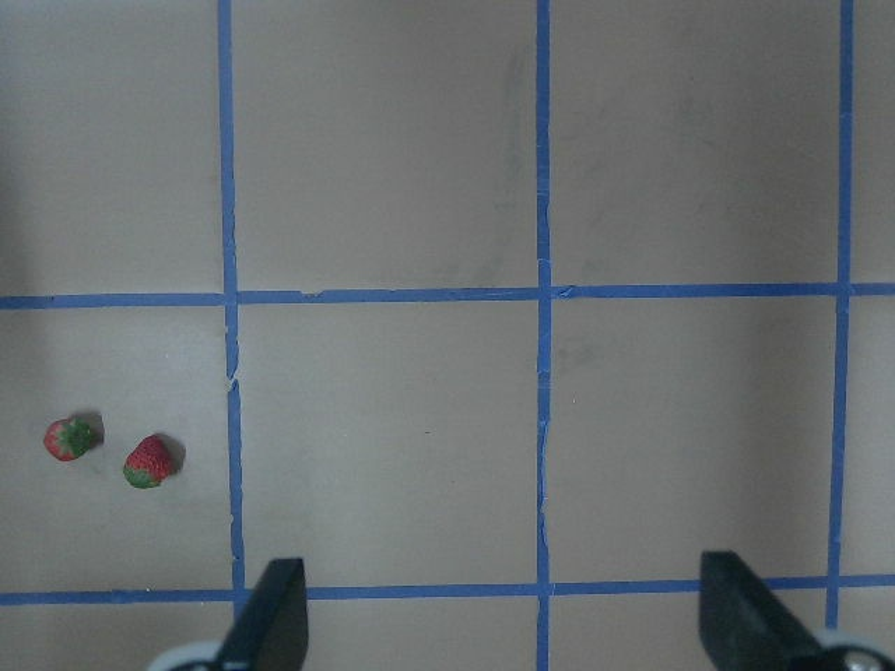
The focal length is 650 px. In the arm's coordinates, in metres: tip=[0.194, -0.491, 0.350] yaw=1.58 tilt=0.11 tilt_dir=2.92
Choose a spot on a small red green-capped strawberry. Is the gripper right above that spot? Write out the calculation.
Small red green-capped strawberry: at (150, 464)
Going straight down, the gripper lands at: (459, 411)
Error right in the image ≈ -0.232 m
Error up in the image ≈ -0.033 m
Image right, in the arm's axes = (cos(yaw), sin(yaw)) = (cos(1.58), sin(1.58)) = (-0.009, 1.000)
Image up, in the arm's axes = (-sin(yaw), cos(yaw)) = (-1.000, -0.009)
Move = error right · image right + error up · image up = -0.232 · (-0.009, 1.000) + (-0.033) · (-1.000, -0.009) = (0.035, -0.232) m
Goal = tip + move = (0.194, -0.491) + (0.035, -0.232) = (0.229, -0.723) m
Length of the move = √(0.035² + (-0.232)²) = 0.235 m
Lined up (within 0.02 m)? 0.235 ≥ 0.02, so no
